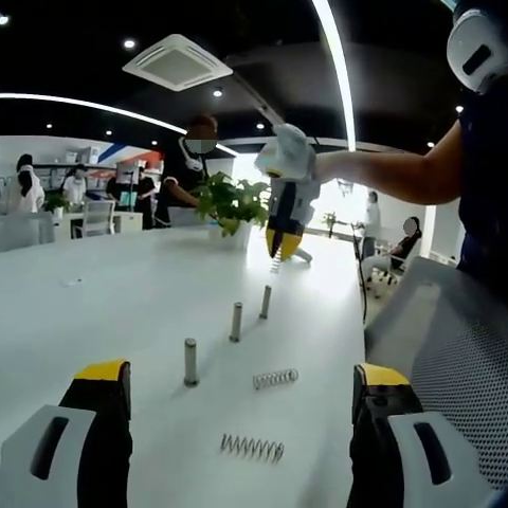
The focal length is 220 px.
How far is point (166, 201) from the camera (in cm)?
151.5
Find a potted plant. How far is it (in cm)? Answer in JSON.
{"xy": [234, 205], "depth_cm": 87.5}
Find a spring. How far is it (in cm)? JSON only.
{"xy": [284, 376], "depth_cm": 24.6}
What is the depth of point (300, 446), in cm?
14.7
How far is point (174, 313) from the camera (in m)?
0.370
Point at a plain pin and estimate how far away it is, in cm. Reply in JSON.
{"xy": [234, 336], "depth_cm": 30.8}
